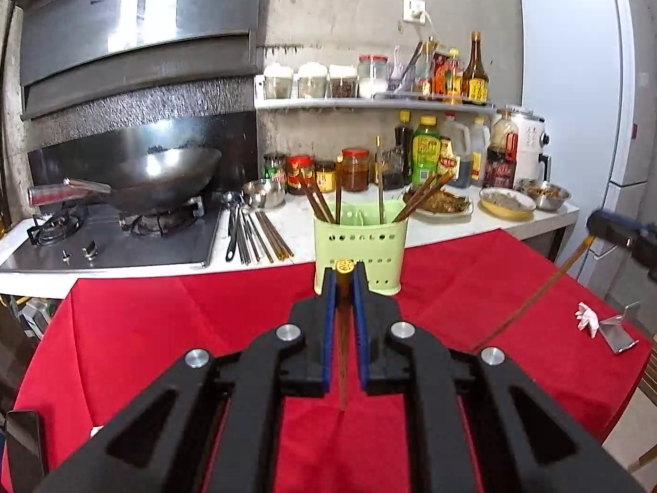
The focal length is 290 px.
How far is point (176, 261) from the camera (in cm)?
50.5
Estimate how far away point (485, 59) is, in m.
0.95
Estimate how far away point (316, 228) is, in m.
0.41
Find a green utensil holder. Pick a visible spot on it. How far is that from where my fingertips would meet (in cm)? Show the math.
Where the fingertips would meet: pixel (340, 281), depth ≈ 13.1 cm
Green utensil holder: pixel (358, 240), depth ≈ 41.6 cm
Forward = object depth - fingertip depth = 41.6 - 13.1 = 28.5 cm
Right of the fingertips ≈ 2.6 cm
Down from the fingertips ≈ 1.5 cm
Distance = sqrt(forward^2 + right^2 + down^2) = sqrt(28.5^2 + 2.6^2 + 1.5^2) = 28.7 cm
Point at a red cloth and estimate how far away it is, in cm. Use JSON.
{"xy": [114, 333], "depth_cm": 31.2}
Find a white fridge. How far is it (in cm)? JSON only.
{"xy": [567, 59], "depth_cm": 74.7}
